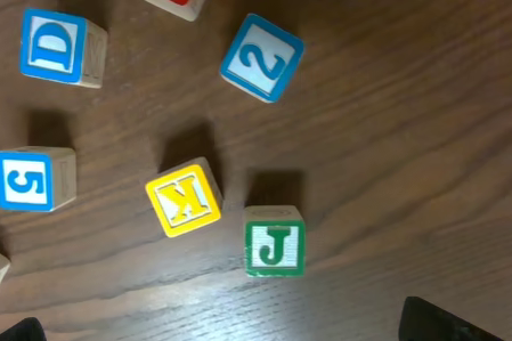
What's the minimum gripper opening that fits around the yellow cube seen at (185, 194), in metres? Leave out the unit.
0.033

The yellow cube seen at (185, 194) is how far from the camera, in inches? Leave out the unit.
7.2

